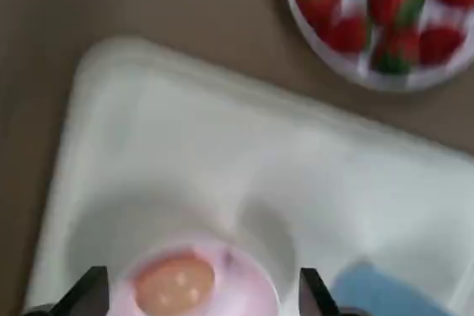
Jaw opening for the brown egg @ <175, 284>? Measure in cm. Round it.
About 6 cm.
